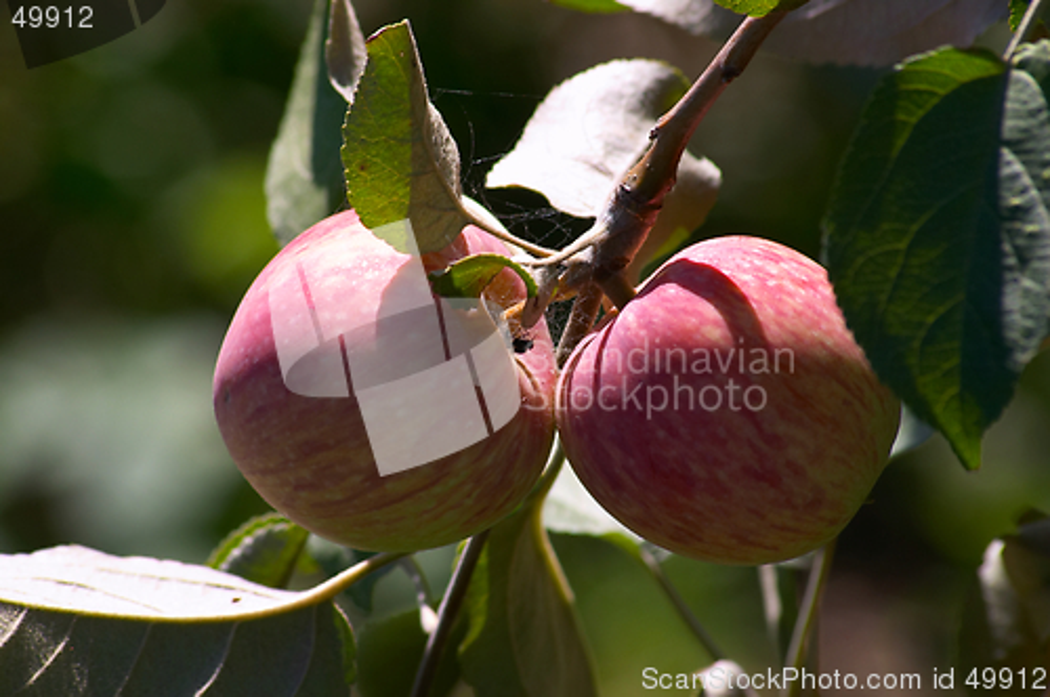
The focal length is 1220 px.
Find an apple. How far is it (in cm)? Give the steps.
Position in the image: (360, 395)
Edge pixels: (246, 299), (523, 496)
Apparent size = sqrt((523 - 246)^2 + (496 - 299)^2) = 340 px
True size: about 7.2 cm
Depth = focal length * true size / apparent size = 1220 * 7.2 / 340 = 25.8 cm
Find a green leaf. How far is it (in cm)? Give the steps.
Position in the image: (402, 150)
Edge pixels: (381, 30), (418, 252)
Apparent size = sqrt((418 - 381)^2 + (252 - 30)^2) = 225 px
True size: about 4.5 cm
Depth = focal length * true size / apparent size = 1220 * 4.5 / 225 = 24.4 cm
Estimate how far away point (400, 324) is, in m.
0.252
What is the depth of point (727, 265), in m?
0.262
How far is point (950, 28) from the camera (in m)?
0.316
